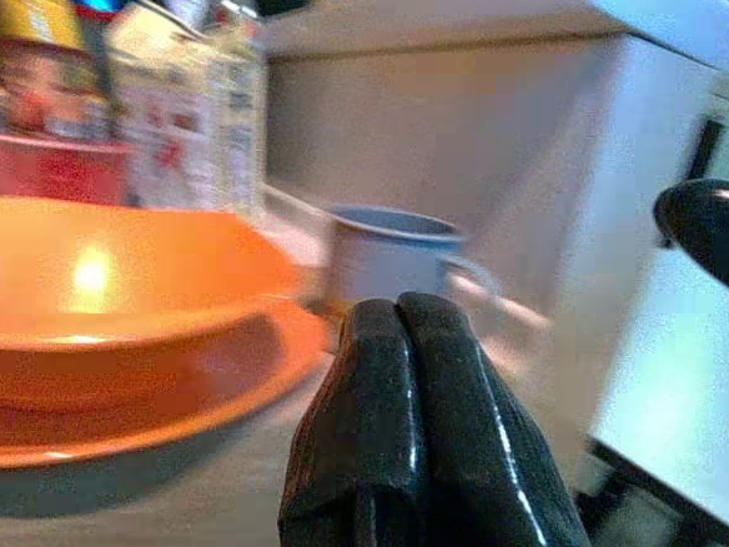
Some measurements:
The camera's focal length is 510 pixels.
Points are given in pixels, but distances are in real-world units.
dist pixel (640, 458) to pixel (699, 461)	4.0 centimetres.
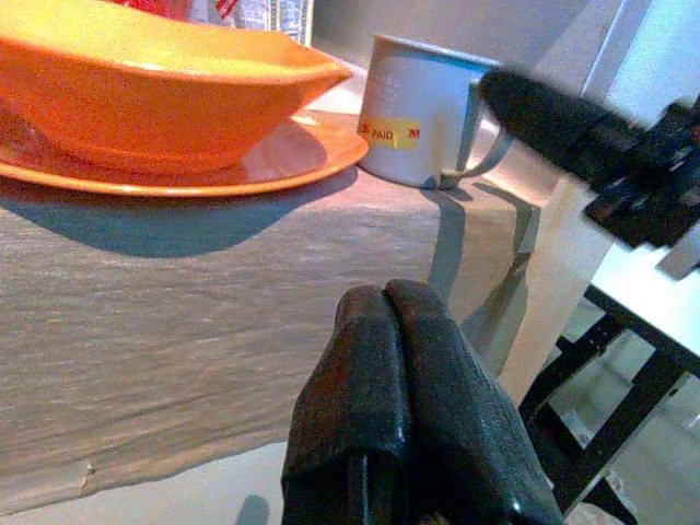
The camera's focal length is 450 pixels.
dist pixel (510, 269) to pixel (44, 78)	27.1 centimetres.
